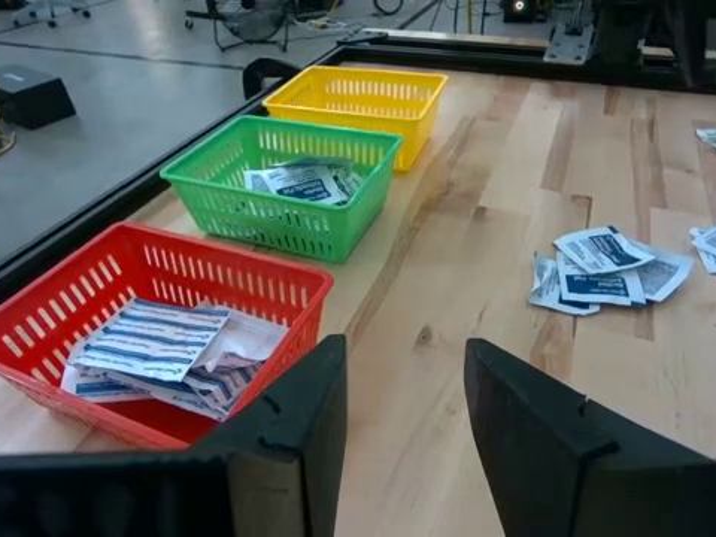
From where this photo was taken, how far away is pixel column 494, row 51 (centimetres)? 66.6 centimetres
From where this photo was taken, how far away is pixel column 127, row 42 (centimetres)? 405.2 centimetres
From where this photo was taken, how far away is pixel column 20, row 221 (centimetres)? 200.2 centimetres
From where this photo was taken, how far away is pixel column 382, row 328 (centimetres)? 29.8 centimetres
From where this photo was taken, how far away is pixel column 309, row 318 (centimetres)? 24.3 centimetres
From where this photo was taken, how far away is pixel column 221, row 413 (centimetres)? 23.2 centimetres
